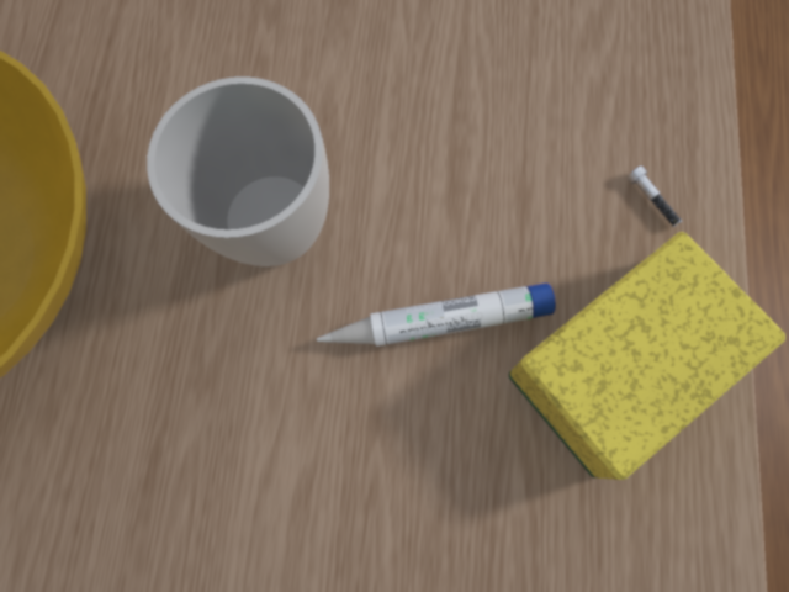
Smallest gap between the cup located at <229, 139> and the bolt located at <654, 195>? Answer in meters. 0.151
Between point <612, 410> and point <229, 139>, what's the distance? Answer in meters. 0.209
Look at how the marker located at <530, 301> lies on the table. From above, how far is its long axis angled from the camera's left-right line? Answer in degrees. 10
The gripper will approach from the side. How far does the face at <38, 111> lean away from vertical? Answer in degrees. 27
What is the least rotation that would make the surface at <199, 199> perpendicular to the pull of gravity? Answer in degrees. 79
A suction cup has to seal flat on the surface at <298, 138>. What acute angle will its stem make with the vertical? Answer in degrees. 84
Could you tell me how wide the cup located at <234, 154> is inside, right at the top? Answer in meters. 0.066
